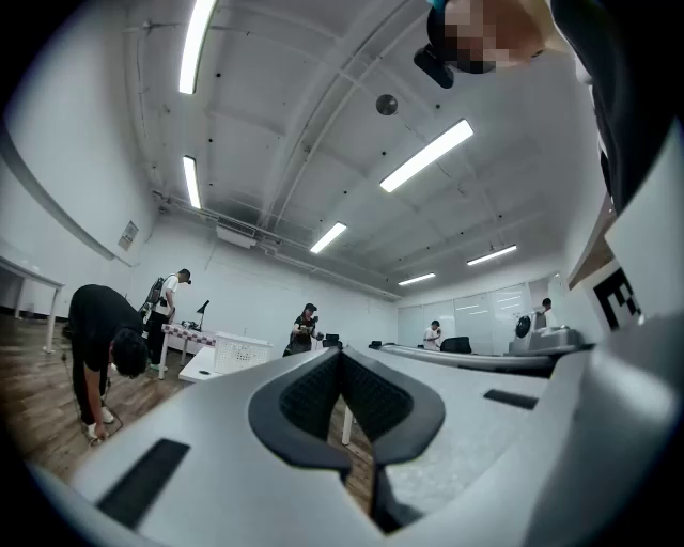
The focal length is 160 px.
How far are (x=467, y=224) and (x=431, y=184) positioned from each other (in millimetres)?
1672

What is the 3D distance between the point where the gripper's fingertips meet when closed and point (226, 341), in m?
0.950

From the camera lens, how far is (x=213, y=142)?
1.725 m

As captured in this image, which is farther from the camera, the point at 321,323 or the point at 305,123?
the point at 321,323

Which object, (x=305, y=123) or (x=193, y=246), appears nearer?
(x=305, y=123)

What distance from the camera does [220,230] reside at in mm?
3012

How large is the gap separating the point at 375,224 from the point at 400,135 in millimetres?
2101

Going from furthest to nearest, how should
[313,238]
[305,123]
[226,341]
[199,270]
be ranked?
[313,238]
[199,270]
[305,123]
[226,341]

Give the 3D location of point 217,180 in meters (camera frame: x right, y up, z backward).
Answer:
(-2.388, 1.769, -2.428)

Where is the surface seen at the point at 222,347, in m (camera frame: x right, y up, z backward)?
(-0.650, -0.423, -0.724)

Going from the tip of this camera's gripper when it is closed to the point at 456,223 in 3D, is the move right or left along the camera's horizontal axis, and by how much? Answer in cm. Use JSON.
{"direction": "right", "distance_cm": 276.1}

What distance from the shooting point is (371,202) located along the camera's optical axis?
3.097 meters

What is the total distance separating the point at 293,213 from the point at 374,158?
2.115 m

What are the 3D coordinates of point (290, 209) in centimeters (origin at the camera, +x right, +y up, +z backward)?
(-113.9, 137.7, -340.8)

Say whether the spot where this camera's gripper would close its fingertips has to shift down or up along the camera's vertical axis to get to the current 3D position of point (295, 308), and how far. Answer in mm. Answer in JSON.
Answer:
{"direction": "down", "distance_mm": 937}

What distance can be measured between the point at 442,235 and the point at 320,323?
13.409 ft

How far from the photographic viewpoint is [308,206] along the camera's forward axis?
3.314 m

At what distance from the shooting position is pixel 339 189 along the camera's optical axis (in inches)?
112.46

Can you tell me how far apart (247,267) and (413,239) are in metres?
4.380

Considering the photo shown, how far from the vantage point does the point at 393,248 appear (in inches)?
180.06

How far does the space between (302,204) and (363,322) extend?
401.5cm

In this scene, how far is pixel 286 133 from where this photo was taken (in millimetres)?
1753

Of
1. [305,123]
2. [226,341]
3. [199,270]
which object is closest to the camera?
[226,341]

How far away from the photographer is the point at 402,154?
206.1cm

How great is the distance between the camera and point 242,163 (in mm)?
2188

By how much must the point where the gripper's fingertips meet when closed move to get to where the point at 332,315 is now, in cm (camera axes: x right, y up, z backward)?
(-24.7, -126.6, -455.3)

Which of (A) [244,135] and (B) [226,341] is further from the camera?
(A) [244,135]
